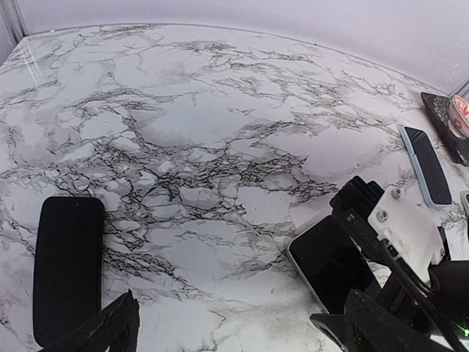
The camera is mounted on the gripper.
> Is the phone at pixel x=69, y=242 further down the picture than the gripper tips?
No.
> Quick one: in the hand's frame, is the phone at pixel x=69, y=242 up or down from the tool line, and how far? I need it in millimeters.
Move the gripper 40 mm down.
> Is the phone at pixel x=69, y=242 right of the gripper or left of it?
Confirmed: left.
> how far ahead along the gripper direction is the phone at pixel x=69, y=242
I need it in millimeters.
Roughly 81 mm ahead of the tips.
